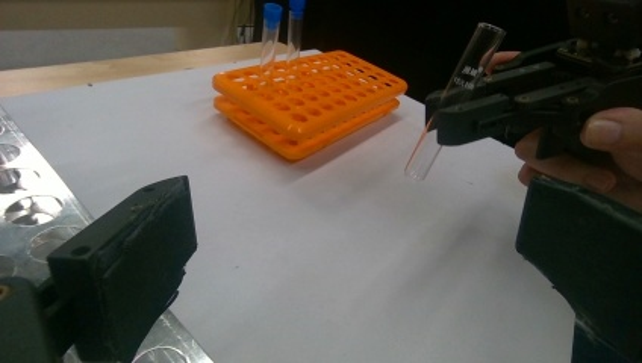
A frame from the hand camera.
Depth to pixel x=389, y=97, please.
42.1 centimetres.
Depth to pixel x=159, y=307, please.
7.3 centimetres.
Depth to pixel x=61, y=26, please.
126.6 centimetres.
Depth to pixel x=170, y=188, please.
7.9 centimetres.
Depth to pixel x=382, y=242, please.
27.6 centimetres.
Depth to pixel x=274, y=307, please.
21.0 centimetres.
